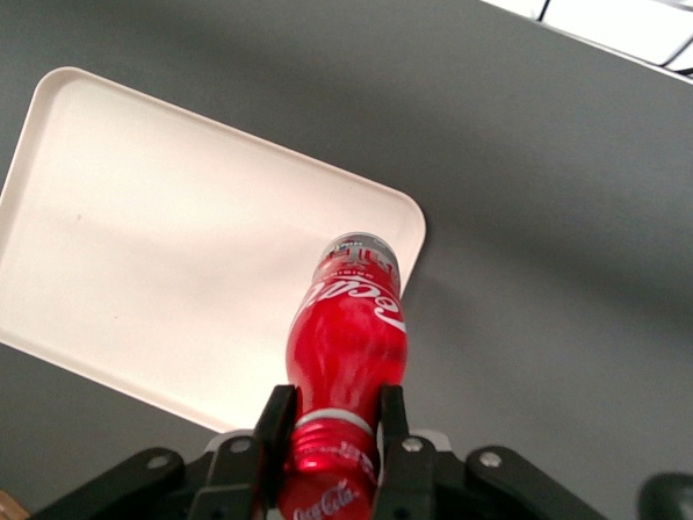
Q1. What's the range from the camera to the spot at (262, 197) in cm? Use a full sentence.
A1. The z-distance from the camera to the spot at (262, 197) is 41.1 cm.

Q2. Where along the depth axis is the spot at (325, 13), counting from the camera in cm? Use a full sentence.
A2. The range from the camera to the spot at (325, 13) is 39.9 cm.

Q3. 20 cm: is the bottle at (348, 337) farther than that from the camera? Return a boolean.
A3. False

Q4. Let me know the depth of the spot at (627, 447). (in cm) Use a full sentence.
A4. From where the picture was taken, the spot at (627, 447) is about 40.3 cm away.

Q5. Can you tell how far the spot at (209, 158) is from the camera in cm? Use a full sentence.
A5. From where the picture was taken, the spot at (209, 158) is about 41.2 cm away.

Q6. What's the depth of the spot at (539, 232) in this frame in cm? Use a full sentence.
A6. The depth at the spot at (539, 232) is 39.7 cm.

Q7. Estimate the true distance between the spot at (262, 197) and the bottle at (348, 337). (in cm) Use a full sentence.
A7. The real-world distance between the spot at (262, 197) and the bottle at (348, 337) is approximately 27.7 cm.

